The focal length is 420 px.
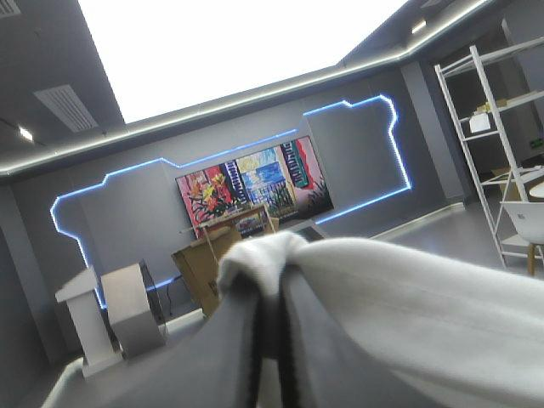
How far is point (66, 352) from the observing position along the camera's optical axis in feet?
13.793

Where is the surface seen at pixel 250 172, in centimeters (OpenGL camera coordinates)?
(-21.5, 12.0, -494.5)

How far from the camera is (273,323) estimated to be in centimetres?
10.3

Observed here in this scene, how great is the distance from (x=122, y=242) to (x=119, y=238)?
2.31 inches

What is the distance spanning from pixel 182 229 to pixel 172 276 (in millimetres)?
512

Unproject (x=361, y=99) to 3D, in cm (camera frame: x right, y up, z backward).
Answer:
(122.5, 110.8, -554.1)

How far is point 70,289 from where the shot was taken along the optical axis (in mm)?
4160

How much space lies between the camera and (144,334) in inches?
160.06

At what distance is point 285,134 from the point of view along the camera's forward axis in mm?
5164

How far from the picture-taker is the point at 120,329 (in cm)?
401.7

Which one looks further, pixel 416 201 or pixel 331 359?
pixel 416 201

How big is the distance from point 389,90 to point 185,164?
289.3cm

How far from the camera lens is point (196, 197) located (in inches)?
186.95

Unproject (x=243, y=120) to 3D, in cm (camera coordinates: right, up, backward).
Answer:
(-30.3, 76.3, -508.9)

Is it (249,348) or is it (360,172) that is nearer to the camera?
(249,348)

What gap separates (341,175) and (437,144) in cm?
140.9

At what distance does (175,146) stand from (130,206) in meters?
0.837

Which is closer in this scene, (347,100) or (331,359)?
(331,359)

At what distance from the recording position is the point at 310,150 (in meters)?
5.176

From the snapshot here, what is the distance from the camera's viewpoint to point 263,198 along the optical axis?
4914 mm

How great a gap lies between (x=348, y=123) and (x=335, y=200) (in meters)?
1.029
